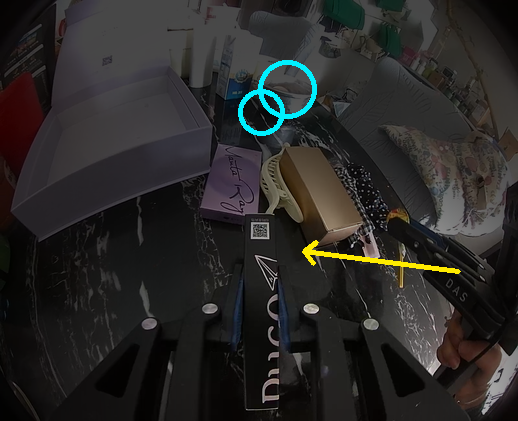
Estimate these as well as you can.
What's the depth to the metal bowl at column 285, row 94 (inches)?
9.6 inches.
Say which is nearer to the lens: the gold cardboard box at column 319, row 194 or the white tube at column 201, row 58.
The gold cardboard box.
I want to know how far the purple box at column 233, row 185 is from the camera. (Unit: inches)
7.1 inches.
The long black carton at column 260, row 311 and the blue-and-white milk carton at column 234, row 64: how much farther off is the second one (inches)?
5.7 inches.
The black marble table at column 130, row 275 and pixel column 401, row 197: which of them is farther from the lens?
Pixel column 401, row 197.
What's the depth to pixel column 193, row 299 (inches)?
5.5 inches.
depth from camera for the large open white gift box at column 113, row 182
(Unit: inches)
5.5 inches.
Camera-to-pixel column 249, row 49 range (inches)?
8.8 inches.
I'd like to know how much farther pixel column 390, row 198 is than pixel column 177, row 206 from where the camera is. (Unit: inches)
3.3 inches.
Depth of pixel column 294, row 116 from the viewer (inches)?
11.4 inches.
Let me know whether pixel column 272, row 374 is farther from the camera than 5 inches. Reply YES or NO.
NO.
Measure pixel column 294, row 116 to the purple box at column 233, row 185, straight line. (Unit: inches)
7.5 inches.
